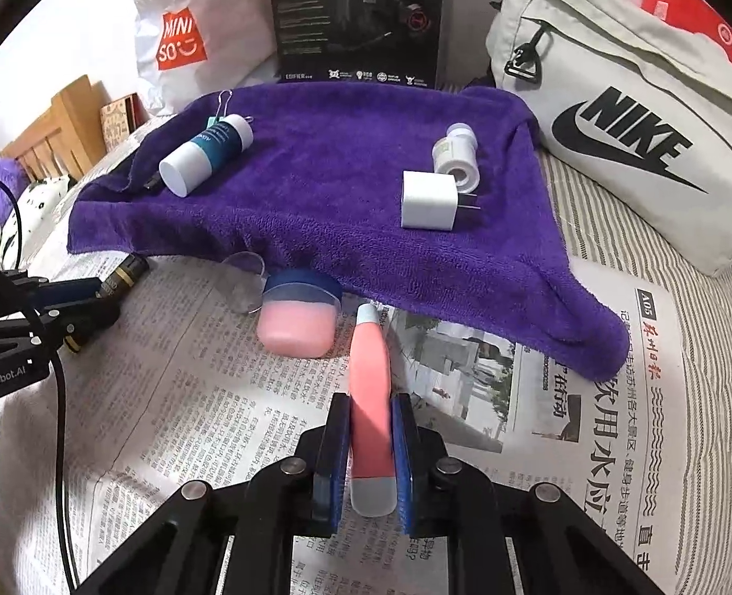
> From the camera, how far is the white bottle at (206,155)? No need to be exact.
The white bottle at (206,155) sits about 20 centimeters away.
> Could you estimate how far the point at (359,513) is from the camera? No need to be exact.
9 centimeters.
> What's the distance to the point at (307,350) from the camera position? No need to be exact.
About 13 centimeters.
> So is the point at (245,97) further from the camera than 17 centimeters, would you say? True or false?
true
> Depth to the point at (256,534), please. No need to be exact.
The point at (256,534) sits about 5 centimeters away.
